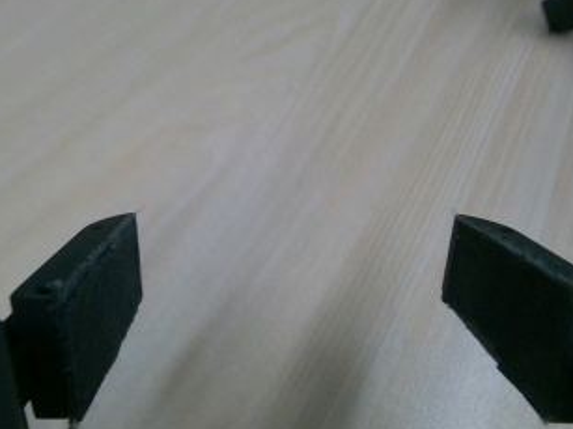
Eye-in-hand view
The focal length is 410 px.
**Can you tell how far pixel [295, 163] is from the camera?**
About 16.9 cm from the camera.

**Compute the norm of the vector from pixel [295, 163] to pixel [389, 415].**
Approximately 9.7 cm.

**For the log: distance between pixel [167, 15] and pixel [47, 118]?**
roughly 9.4 cm

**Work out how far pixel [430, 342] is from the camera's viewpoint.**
Its depth is about 13.3 cm.

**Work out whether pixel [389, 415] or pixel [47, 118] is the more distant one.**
Probably pixel [47, 118].

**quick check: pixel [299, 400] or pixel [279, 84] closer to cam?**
It looks like pixel [299, 400] is nearer.

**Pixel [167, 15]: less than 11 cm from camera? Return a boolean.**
false

